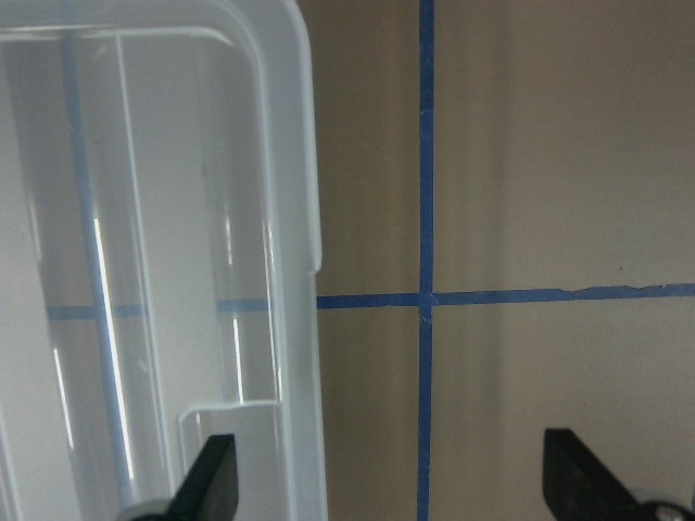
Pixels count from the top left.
jaw tip to the lid distance (centimeters): 25.8
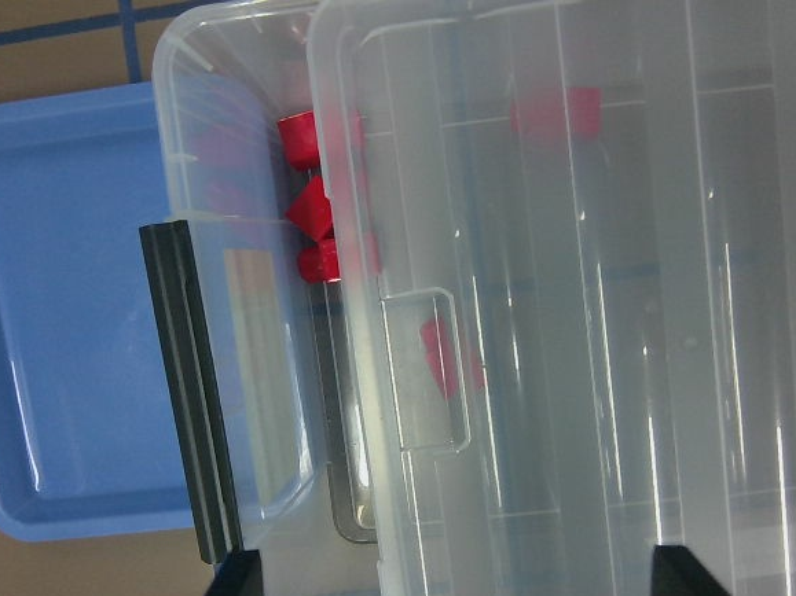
jaw tip to the red block seen at column 297, row 131 distance (centimeters): 35.6
